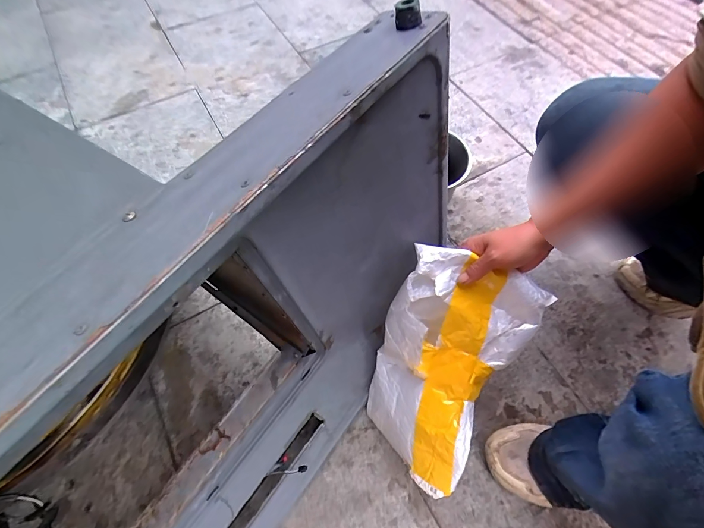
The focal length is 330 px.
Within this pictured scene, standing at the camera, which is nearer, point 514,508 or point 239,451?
point 239,451

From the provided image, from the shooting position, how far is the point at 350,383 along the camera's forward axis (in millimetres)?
510

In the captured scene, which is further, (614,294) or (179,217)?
(614,294)

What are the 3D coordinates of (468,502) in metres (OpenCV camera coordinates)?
(0.170, 0.348, 0.489)

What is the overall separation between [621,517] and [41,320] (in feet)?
1.138

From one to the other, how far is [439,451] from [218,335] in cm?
41.3

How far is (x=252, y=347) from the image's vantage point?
1.946 feet

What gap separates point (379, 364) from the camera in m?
0.493

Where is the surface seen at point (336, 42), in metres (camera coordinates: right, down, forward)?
(-0.055, -0.780, 1.178)

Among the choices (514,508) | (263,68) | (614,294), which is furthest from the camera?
(263,68)

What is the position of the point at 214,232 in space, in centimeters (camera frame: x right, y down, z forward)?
(-7.6, -1.8, 18.6)

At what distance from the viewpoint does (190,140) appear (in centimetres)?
86.1

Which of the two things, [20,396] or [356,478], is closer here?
[20,396]

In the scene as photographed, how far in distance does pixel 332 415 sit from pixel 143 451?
0.312 m

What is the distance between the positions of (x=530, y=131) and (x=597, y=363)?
0.554m

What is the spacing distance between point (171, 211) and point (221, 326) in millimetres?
447

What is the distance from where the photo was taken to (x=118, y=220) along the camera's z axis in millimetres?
211

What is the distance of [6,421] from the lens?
0.478ft

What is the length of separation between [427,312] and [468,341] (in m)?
0.062

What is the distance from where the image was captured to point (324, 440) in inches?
19.21

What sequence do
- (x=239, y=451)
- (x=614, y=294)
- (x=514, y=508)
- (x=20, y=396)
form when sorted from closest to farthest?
1. (x=20, y=396)
2. (x=239, y=451)
3. (x=514, y=508)
4. (x=614, y=294)

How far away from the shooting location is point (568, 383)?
0.562m

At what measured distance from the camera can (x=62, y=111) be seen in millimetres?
971
